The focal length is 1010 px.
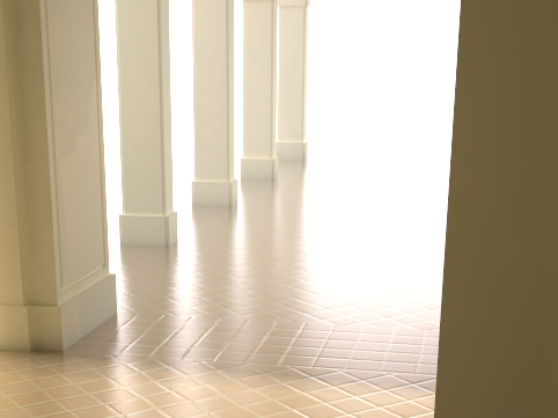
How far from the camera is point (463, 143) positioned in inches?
156

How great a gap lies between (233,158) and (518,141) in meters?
14.6

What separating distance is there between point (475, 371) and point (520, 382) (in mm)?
180

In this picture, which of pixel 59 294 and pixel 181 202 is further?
pixel 181 202

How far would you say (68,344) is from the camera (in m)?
9.43

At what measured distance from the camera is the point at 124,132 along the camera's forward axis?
14.4 m

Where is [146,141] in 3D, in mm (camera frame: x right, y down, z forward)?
(-1846, -912, 14330)

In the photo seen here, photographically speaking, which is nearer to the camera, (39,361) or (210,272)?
(39,361)

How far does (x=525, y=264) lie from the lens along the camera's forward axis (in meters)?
3.97

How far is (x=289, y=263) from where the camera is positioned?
1332 cm

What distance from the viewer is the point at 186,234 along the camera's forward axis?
50.6 feet

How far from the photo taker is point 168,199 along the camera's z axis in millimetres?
14571

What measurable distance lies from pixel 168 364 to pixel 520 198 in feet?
18.1

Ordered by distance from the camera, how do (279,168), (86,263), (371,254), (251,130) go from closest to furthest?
(86,263) < (371,254) < (251,130) < (279,168)

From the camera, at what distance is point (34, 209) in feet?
30.1

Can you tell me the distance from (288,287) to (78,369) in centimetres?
374

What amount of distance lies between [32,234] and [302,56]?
1675 cm

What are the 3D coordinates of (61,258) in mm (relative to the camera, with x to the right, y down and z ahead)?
(-2018, 455, 9384)

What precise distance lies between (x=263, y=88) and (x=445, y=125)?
1588cm

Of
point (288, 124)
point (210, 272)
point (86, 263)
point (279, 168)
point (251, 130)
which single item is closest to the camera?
point (86, 263)

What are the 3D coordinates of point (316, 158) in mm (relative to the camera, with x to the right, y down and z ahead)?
(919, -1223, 26127)

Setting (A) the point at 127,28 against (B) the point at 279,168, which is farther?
(B) the point at 279,168

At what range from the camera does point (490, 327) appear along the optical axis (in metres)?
4.03
